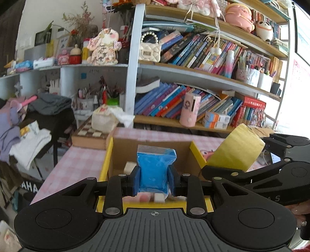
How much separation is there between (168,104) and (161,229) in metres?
0.742

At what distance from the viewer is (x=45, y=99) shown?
0.629 metres

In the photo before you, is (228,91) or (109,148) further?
(228,91)

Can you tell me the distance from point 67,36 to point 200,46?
84.3 centimetres

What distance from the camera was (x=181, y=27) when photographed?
0.540 metres

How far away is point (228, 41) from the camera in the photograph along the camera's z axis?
601mm

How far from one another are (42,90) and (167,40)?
952mm

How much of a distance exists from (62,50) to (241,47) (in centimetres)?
102.7

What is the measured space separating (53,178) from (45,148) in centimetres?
20.0

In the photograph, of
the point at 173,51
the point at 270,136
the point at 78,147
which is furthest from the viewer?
the point at 173,51

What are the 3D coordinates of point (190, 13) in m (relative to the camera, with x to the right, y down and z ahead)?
(0.157, -0.551, 0.476)

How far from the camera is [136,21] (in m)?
0.491

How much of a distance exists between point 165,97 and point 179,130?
0.669 ft

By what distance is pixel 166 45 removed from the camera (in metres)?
0.615

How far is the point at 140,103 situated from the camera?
0.756 m

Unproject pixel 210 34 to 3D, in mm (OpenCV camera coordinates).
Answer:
(275, -499, 561)

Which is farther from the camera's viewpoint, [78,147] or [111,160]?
[78,147]

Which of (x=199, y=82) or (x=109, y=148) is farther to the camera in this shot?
(x=199, y=82)

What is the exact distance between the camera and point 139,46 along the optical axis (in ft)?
1.826

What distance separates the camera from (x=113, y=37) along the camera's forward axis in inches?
20.71

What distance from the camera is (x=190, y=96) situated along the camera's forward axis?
0.666 metres

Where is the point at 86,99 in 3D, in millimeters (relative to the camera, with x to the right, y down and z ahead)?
(-419, -208, 788)

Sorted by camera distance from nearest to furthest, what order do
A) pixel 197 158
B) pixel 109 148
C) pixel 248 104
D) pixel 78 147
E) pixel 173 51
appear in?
pixel 109 148
pixel 197 158
pixel 78 147
pixel 173 51
pixel 248 104
